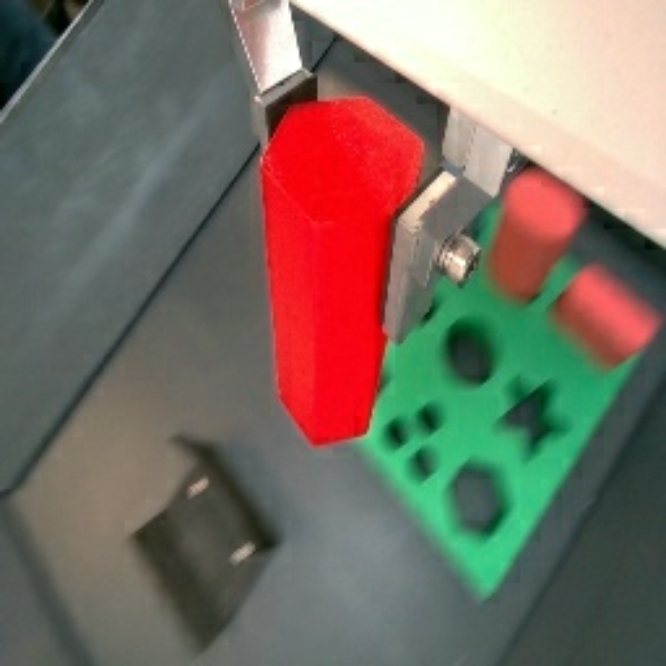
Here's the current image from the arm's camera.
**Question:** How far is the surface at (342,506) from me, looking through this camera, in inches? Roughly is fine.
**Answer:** I'd say 17 in.

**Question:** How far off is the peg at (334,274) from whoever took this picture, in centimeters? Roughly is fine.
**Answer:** Looks like 13 cm.

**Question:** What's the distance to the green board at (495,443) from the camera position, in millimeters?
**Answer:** Approximately 365 mm.

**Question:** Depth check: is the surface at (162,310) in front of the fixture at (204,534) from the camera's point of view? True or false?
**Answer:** False.

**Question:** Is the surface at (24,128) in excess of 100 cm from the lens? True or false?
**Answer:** False.

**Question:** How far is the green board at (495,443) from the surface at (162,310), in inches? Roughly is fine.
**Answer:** That's roughly 16 in.

